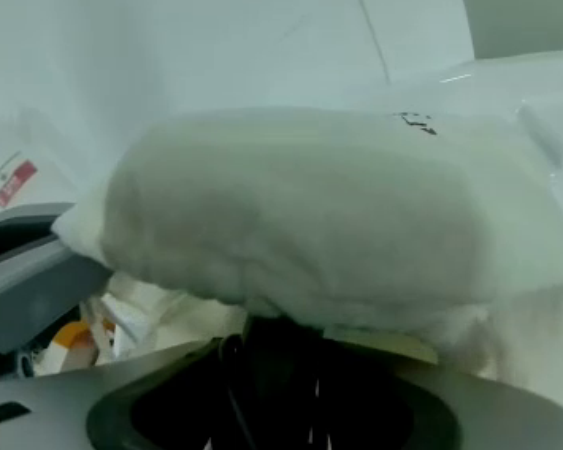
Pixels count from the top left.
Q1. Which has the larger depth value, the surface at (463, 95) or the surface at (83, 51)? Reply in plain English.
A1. Depth comparison of the surface at (463, 95) and the surface at (83, 51): the farther is the surface at (83, 51).

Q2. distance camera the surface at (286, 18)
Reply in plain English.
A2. The camera sees the surface at (286, 18) at a depth of 0.208 meters.

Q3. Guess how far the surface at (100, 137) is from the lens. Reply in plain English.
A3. Looking through the camera, the surface at (100, 137) is about 0.470 meters away.

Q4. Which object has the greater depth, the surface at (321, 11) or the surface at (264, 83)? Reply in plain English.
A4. Of the surface at (321, 11) and the surface at (264, 83), the camera is farther from the surface at (264, 83).

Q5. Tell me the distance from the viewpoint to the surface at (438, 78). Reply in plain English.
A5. From the lens, the surface at (438, 78) is about 0.198 meters away.

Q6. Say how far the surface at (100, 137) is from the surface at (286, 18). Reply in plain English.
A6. Between the surface at (100, 137) and the surface at (286, 18), the distance is 0.512 meters.

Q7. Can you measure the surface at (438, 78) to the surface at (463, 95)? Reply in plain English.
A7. The segment joining the surface at (438, 78) and the surface at (463, 95) has a length of 0.035 meters.

